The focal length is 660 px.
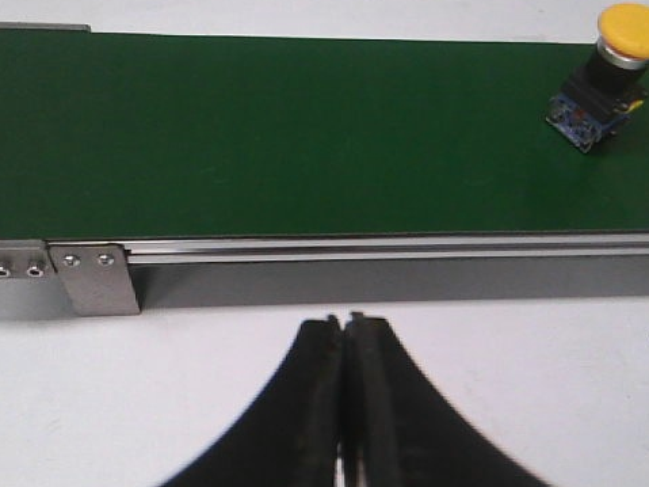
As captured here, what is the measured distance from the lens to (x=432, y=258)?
0.351 meters

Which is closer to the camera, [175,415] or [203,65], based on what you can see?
[175,415]

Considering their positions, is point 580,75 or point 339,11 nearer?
point 580,75

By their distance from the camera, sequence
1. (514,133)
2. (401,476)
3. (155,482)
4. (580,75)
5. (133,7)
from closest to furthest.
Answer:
(401,476)
(155,482)
(580,75)
(514,133)
(133,7)

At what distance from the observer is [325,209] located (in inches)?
13.32

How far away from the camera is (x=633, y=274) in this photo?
417 millimetres

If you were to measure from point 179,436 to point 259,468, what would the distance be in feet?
0.941

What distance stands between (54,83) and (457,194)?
0.752 ft

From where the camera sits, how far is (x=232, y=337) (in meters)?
0.372

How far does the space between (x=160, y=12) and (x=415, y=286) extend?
0.295 m

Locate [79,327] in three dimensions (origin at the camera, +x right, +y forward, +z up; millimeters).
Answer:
(-132, 368, -45)

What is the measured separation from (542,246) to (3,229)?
0.871ft

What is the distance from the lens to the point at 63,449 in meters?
0.333

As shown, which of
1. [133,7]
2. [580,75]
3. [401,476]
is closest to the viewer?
[401,476]

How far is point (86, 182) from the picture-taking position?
33.5cm

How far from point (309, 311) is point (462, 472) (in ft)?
1.041

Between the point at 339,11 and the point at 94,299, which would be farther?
the point at 339,11

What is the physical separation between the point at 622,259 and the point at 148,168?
29.5 centimetres

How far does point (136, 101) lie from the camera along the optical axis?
14.51 inches

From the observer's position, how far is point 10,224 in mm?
318

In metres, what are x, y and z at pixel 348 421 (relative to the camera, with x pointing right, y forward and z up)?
(0.004, 0.103, -0.027)

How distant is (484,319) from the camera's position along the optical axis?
1.285 ft

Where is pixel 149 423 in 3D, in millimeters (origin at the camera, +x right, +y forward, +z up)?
(-87, 343, -90)
